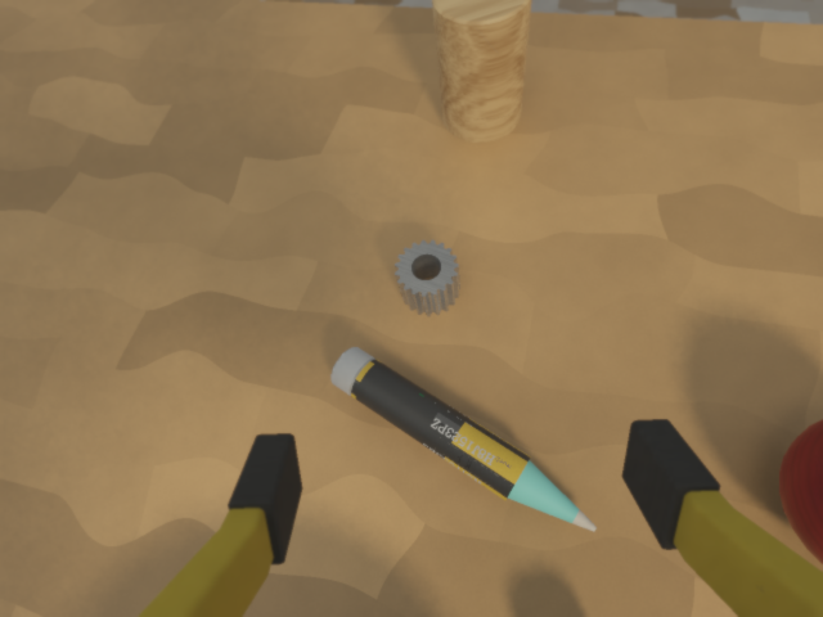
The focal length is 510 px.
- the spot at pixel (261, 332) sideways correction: 8.0 cm to the left.
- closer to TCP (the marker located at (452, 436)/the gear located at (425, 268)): The marker.
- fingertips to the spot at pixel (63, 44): 42.0 cm.
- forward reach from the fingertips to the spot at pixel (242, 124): 23.7 cm.
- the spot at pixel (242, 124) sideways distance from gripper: 10.8 cm to the left.
